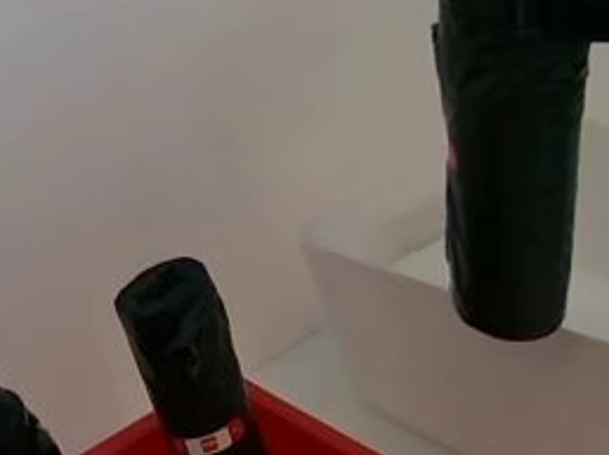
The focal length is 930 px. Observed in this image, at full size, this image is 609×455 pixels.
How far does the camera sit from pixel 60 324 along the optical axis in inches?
21.08

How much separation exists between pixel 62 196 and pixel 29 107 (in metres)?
0.056

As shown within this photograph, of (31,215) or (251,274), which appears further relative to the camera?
(251,274)

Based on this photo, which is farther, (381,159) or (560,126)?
(381,159)

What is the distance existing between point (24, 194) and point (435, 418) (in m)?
0.253

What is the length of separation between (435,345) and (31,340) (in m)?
0.227

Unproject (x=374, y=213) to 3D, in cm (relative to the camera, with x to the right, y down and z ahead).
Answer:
(4.1, -0.9, 58.6)

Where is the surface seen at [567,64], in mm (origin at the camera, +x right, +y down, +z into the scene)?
(79, -50, 299)

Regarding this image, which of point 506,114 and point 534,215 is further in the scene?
point 534,215

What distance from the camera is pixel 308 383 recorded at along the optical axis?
2.003 feet

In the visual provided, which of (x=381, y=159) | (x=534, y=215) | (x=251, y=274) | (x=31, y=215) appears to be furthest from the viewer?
(x=381, y=159)

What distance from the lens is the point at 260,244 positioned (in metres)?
0.617

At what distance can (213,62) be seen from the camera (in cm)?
57.0

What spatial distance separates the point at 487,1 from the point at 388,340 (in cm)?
25.3

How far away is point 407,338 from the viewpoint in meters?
0.488

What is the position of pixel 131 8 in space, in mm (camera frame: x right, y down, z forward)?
(-101, -128, 530)

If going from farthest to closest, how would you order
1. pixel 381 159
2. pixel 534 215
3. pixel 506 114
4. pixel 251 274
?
pixel 381 159, pixel 251 274, pixel 534 215, pixel 506 114

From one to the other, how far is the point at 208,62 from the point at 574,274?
0.274 m

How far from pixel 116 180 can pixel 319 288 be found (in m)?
0.134

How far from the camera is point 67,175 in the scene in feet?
1.715

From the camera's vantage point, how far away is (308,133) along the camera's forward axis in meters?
0.625

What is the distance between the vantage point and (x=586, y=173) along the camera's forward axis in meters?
0.603

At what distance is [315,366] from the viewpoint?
62.6cm
